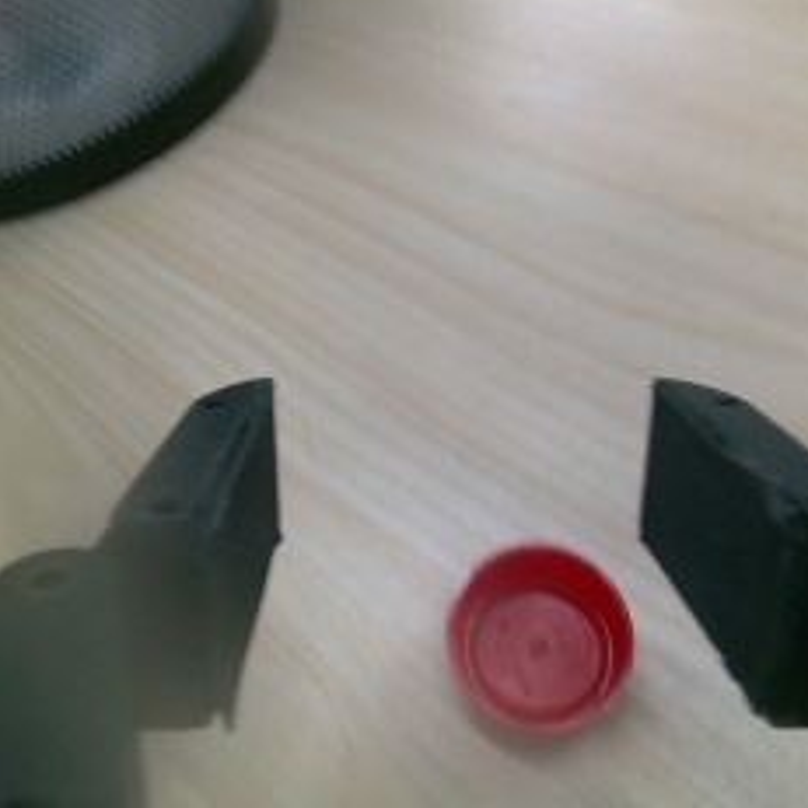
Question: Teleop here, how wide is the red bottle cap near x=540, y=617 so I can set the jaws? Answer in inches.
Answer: Maybe 1.3 inches.

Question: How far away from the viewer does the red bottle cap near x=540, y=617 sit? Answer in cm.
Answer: Somewhere near 14.8 centimeters.

